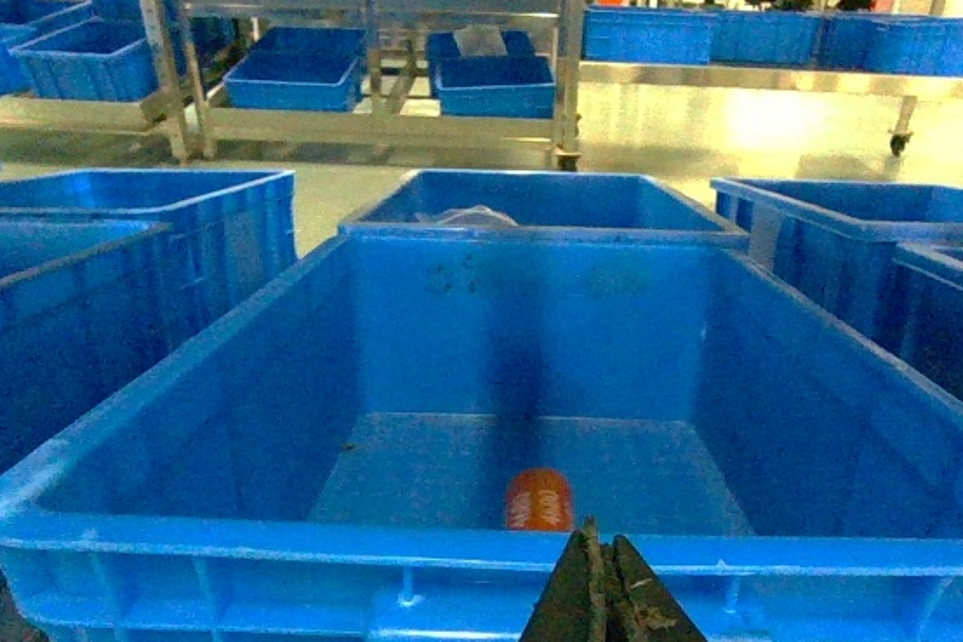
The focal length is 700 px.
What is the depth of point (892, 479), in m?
0.29
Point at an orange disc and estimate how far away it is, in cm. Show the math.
Position in the image: (537, 500)
Endpoints: (506, 500), (572, 500)
Size in pixels = 572 - 506 = 66 px
Physical size ≈ 4.2 cm
Distance = focal length · physical size / size in pixels = 700 · 4.2 / 66 = 44.5 cm
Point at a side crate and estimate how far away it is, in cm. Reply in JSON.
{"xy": [826, 235], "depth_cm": 65.9}
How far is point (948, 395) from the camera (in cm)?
28.1
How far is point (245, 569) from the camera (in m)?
0.18
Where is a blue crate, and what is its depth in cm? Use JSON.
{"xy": [254, 554], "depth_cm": 17.0}
